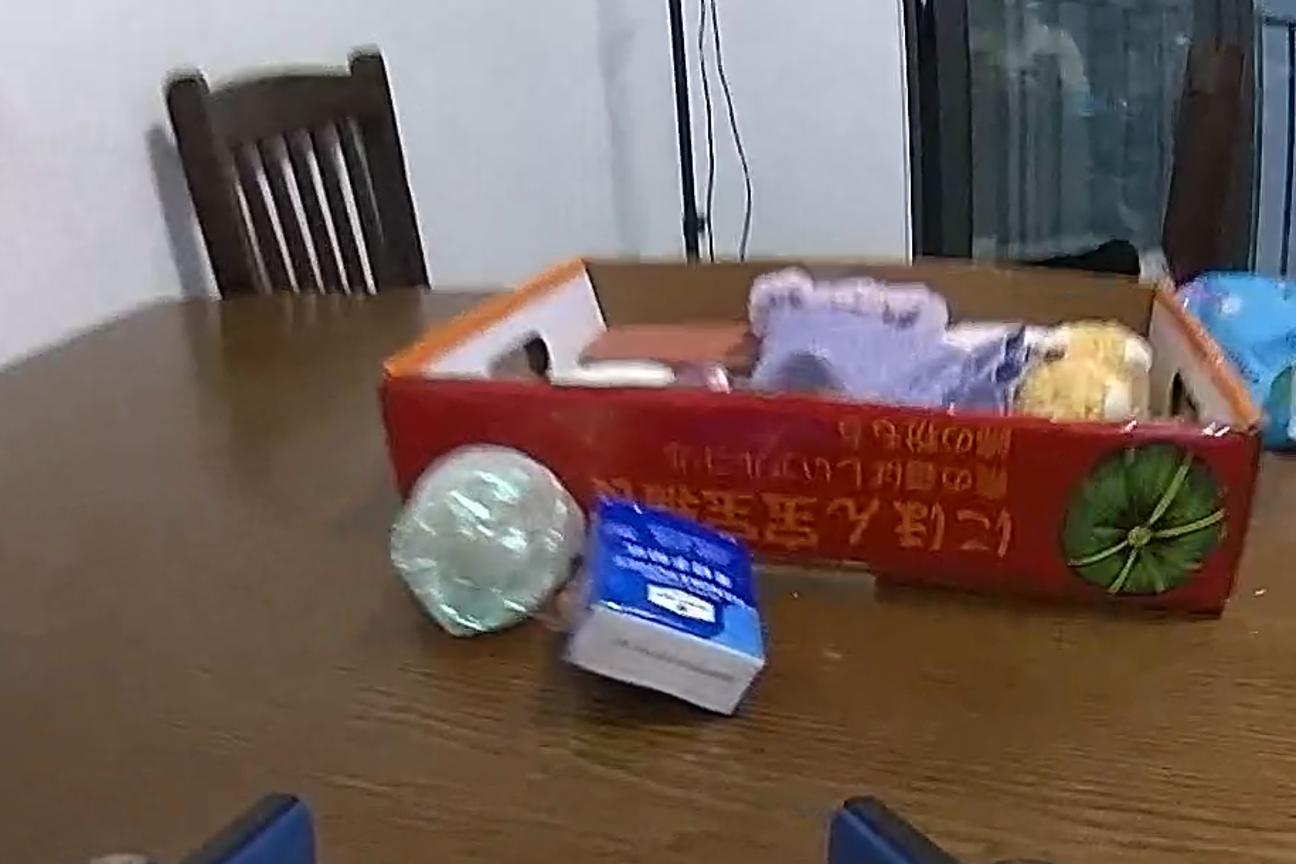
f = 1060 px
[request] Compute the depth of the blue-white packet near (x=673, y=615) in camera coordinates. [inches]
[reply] 11.6
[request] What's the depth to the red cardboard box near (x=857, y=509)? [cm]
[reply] 35.2
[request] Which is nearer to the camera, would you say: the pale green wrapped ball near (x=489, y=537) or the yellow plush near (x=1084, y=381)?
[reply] pale green wrapped ball
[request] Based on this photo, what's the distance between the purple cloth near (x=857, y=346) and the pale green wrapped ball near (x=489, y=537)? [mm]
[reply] 205
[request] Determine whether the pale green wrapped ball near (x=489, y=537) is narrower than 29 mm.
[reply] no
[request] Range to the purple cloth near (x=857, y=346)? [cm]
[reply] 44.5
